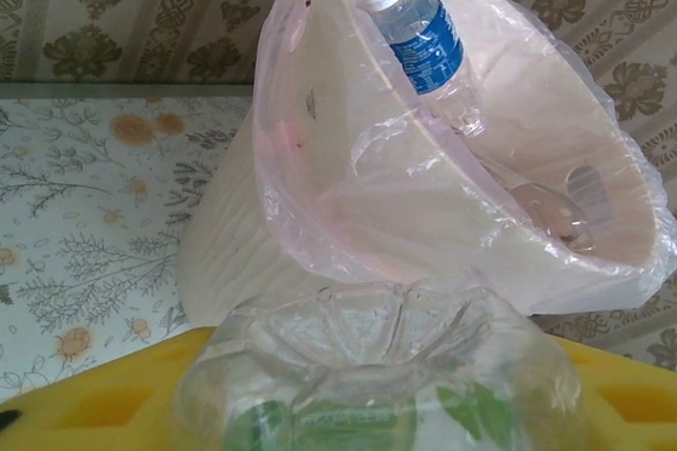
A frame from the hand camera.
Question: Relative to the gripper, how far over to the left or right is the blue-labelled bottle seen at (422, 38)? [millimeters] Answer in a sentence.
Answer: The horizontal offset in the image from the tool tip to the blue-labelled bottle seen at (422, 38) is 36 millimeters right.

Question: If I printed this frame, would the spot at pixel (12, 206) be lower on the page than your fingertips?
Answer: No.

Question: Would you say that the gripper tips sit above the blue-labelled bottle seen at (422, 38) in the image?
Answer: No.

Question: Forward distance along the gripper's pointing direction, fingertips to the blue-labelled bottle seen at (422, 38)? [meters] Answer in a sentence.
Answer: Ignoring sideways offset, the blue-labelled bottle seen at (422, 38) is ahead of the fingertips along the gripper's pointing direction by 0.265 meters.

